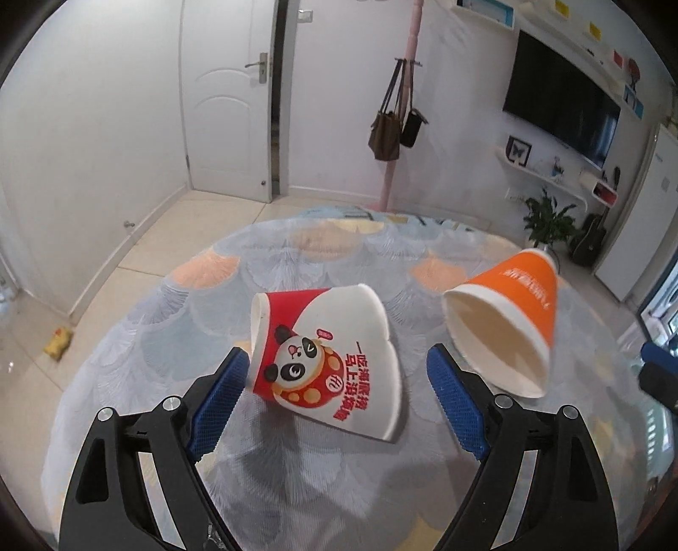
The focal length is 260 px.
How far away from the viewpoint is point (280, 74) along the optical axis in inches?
46.30

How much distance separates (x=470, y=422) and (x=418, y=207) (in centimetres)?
183.0

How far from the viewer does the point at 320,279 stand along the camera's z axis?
193mm

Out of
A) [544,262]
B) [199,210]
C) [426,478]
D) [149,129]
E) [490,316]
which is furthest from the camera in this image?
[199,210]

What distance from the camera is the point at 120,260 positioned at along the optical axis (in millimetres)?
1193

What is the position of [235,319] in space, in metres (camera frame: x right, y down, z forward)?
(-0.067, 0.024, 0.157)

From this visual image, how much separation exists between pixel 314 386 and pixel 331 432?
0.039m

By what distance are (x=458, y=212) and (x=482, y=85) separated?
0.943m

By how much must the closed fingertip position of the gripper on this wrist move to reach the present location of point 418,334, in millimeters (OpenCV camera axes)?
(55, 2, 41)

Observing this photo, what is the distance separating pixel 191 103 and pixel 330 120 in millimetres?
1010

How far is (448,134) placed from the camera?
1.333 metres

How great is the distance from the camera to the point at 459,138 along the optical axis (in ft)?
4.382

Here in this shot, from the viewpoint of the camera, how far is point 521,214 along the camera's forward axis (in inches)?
63.00

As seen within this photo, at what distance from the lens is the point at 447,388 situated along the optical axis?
0.296ft

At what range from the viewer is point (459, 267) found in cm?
22.8

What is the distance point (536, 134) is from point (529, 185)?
39.5 cm

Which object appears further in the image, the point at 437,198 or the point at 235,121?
the point at 437,198

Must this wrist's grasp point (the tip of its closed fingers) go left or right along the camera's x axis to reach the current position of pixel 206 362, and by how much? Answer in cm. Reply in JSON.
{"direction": "left", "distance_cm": 7.7}

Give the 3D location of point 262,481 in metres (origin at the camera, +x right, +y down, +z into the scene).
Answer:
(-0.038, 0.099, 0.097)

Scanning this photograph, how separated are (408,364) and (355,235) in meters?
0.123

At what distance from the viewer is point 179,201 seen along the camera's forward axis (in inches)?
65.73

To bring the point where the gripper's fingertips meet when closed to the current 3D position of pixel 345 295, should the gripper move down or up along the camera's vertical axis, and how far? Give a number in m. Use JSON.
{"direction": "up", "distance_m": 0.027}

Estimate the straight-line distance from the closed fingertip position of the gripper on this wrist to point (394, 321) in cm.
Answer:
6.0

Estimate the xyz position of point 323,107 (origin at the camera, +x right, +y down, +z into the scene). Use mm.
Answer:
(-93, -1047, 1318)

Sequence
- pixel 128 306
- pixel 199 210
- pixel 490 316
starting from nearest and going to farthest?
pixel 490 316 < pixel 128 306 < pixel 199 210

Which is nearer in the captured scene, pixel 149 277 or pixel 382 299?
pixel 382 299

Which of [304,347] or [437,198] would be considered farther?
[437,198]
